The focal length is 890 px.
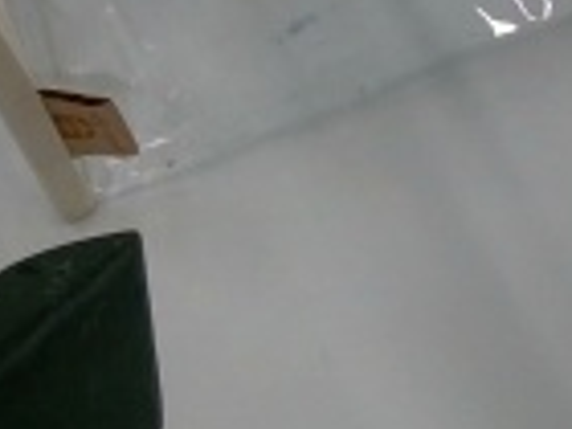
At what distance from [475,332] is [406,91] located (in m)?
0.085

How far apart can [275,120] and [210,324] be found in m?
0.069

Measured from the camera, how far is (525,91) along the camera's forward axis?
0.281 m

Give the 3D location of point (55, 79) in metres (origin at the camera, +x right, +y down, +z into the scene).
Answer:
(-0.072, -0.044, 0.316)

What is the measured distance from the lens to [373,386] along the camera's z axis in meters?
0.251

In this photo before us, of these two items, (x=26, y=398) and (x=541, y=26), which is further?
(x=541, y=26)

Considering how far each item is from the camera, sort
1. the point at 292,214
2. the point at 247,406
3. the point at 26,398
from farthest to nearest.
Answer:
the point at 292,214 > the point at 247,406 > the point at 26,398

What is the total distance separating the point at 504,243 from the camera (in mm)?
260

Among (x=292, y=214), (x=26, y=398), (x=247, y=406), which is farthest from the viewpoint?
(x=292, y=214)

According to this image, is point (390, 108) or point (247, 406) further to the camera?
point (390, 108)

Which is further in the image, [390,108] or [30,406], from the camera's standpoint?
[390,108]

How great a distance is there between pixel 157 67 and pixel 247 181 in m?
0.054

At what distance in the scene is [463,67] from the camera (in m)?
0.289

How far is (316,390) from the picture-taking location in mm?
254

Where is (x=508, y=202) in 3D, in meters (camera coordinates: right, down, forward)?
(0.068, -0.004, 0.265)

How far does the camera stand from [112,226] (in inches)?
11.33

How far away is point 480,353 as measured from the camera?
9.78 inches

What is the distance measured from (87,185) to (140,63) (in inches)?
1.99

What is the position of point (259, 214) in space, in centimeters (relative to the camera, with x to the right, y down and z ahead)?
(-0.7, 0.0, 28.0)

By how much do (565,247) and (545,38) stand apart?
0.076 meters

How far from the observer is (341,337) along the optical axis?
259mm

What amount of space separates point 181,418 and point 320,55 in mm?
123

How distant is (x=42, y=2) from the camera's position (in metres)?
0.331
